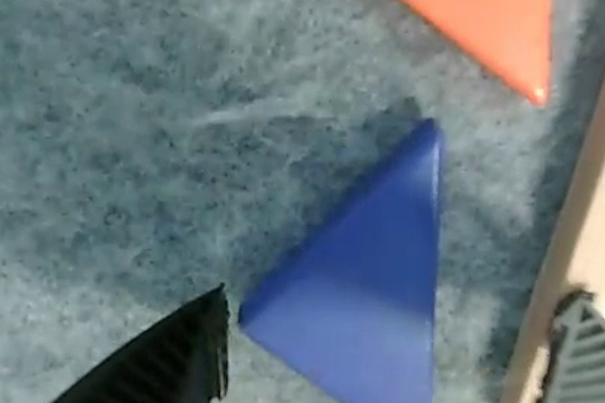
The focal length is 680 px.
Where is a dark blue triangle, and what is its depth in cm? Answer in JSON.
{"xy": [359, 299], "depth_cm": 11.5}
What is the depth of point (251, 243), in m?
0.12
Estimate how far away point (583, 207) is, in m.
0.11
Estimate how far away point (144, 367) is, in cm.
10.4
